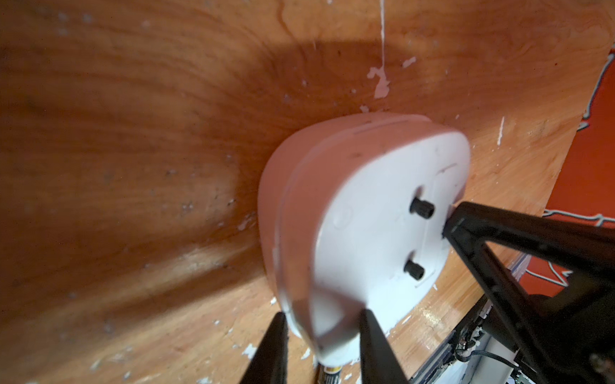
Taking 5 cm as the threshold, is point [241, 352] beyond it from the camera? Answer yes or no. yes
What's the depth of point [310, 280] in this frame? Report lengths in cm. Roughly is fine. around 7 cm
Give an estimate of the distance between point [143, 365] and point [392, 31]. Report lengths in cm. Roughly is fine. around 16 cm
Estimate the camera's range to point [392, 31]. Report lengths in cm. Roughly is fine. around 10 cm
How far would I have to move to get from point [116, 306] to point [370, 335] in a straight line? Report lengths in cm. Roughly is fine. around 8 cm
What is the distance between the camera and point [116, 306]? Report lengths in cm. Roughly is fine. around 8 cm
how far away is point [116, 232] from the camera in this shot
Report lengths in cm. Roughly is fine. around 7 cm
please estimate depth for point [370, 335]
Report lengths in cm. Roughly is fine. around 8 cm
